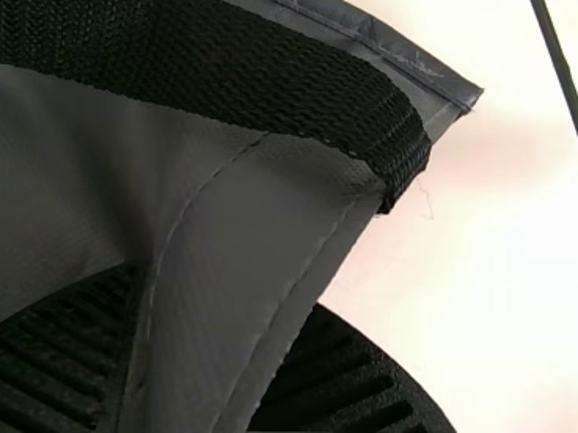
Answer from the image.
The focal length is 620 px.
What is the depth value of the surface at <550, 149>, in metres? 0.522 metres, roughly.
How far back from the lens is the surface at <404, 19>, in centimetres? Looks like 47.1 centimetres.
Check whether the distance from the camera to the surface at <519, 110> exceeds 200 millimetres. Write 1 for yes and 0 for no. 1
